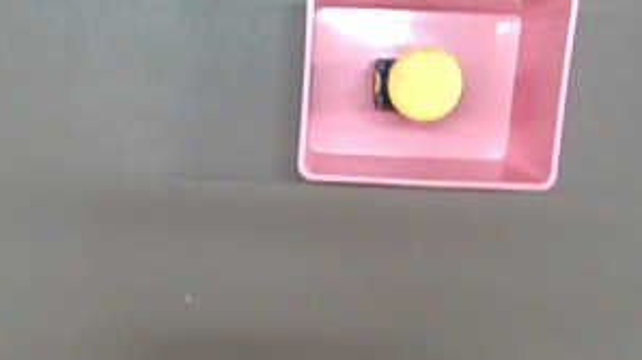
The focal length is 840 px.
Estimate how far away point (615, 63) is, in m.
0.518
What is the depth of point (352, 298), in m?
0.557
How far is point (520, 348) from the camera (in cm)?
56.1
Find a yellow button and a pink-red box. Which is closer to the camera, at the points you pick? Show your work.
Yellow button: pixel (427, 85), depth ≈ 44.2 cm
Pink-red box: pixel (436, 171), depth ≈ 50.4 cm
Comparison: 44.2 < 50.4
Closer: yellow button
